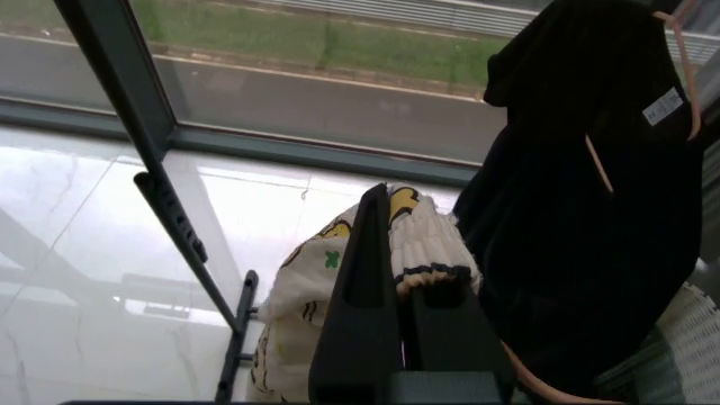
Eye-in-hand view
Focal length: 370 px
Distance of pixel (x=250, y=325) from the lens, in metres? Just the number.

1.118

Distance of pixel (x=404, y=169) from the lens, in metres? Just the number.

1.456

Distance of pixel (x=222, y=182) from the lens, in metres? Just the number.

1.405

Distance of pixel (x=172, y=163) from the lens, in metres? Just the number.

1.435

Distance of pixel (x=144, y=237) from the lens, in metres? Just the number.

1.246

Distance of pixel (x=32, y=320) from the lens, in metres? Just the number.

1.064

